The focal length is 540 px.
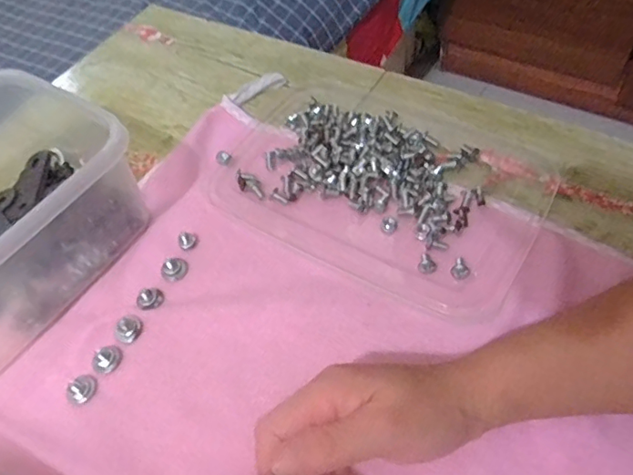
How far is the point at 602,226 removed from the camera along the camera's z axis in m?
0.37

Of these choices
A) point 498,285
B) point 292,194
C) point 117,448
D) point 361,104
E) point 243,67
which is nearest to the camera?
point 117,448

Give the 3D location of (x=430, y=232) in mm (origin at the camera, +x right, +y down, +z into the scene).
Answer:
(78, -4, 365)

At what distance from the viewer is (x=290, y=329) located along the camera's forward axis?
340 millimetres

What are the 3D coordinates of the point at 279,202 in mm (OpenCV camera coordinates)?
(-28, -26, 397)

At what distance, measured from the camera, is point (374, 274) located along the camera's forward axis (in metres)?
0.35

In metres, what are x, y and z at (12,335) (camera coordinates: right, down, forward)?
(-0.204, 0.065, 0.361)

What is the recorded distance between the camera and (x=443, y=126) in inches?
16.84

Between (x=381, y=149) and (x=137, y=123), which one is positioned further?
(x=137, y=123)

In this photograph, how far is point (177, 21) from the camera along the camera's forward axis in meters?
0.58

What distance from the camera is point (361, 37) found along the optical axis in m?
1.09

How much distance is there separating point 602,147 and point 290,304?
0.27 meters

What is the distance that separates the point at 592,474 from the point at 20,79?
0.45 metres

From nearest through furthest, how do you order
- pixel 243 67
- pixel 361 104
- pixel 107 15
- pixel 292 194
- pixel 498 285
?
pixel 498 285 → pixel 292 194 → pixel 361 104 → pixel 243 67 → pixel 107 15

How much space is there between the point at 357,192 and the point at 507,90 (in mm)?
1625

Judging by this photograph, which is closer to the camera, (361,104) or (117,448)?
(117,448)

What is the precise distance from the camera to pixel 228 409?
12.51 inches

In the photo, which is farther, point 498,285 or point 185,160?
point 185,160

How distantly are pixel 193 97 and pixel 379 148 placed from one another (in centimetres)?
19.4

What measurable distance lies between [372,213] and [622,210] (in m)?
0.17

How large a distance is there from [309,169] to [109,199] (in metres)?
0.15

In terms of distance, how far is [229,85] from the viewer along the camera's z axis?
50.1cm

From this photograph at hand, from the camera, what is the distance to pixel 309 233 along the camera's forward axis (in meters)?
0.38
